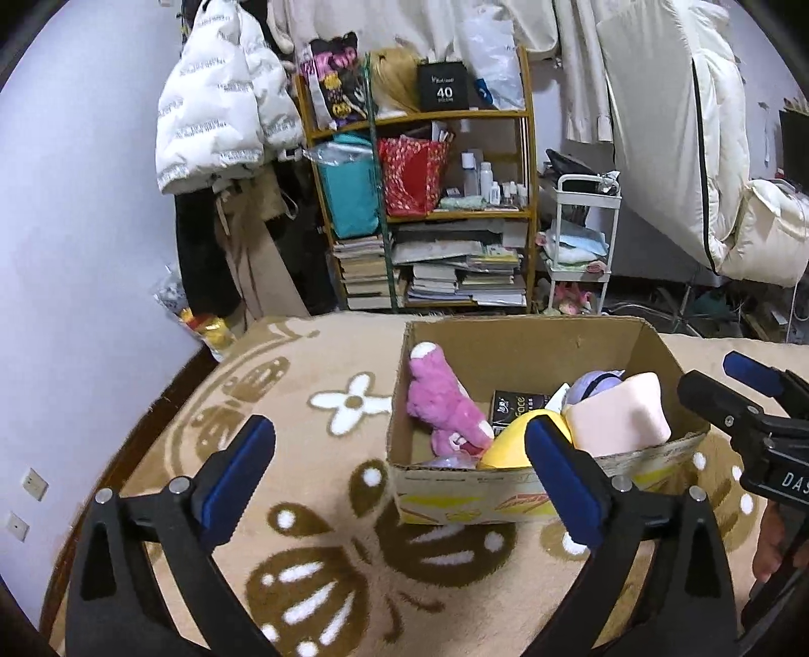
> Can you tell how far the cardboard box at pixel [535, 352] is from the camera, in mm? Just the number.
277
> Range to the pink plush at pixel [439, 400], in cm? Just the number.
22.9
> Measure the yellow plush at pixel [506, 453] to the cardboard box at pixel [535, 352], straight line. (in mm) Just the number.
103
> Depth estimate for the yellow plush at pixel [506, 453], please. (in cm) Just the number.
22.4
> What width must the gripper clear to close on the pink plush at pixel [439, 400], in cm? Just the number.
4.2
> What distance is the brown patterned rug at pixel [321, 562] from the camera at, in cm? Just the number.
20.0
